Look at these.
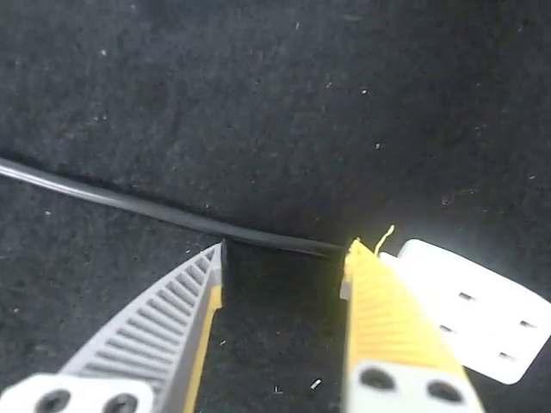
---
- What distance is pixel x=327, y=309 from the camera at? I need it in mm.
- 137 mm
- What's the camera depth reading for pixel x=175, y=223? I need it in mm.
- 123 mm
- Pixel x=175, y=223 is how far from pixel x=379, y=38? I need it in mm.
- 84 mm
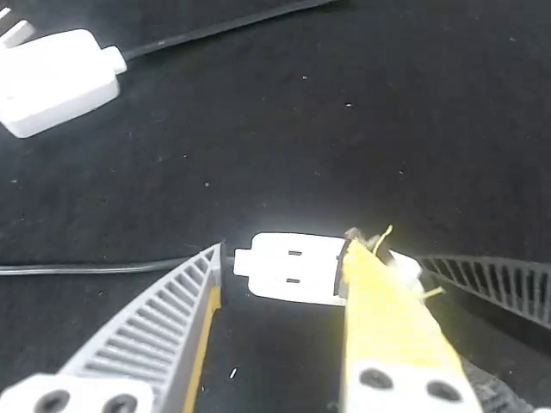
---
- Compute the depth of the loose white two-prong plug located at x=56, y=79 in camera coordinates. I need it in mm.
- 171 mm
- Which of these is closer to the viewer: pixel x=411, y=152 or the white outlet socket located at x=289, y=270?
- the white outlet socket located at x=289, y=270
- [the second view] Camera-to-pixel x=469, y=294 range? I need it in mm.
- 128 mm
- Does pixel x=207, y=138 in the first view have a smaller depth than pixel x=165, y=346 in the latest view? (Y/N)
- N
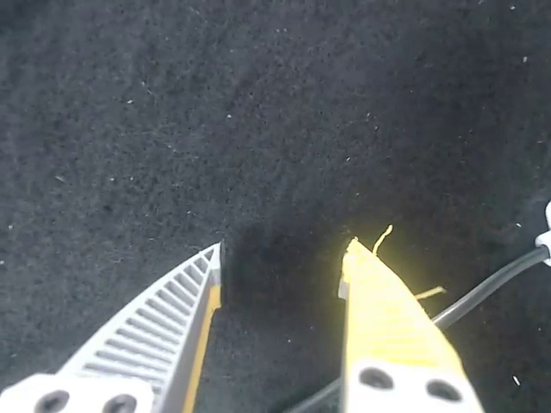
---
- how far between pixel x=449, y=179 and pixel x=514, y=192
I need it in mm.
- 24 mm
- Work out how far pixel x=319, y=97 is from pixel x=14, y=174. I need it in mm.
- 104 mm
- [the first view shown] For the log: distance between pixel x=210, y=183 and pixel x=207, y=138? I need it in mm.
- 14 mm
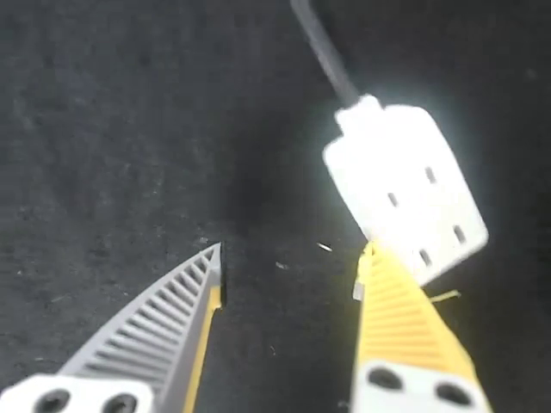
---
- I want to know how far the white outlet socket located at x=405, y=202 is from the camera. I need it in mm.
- 109 mm
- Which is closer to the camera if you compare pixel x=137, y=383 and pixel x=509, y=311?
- pixel x=137, y=383
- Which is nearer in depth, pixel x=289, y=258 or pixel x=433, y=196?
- pixel x=433, y=196
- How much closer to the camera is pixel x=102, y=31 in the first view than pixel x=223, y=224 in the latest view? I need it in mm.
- 26 mm
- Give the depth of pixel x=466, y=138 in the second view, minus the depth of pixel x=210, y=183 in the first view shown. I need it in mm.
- 108 mm
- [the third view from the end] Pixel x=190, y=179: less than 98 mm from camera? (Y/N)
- N
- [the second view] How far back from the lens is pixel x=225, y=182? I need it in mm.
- 195 mm
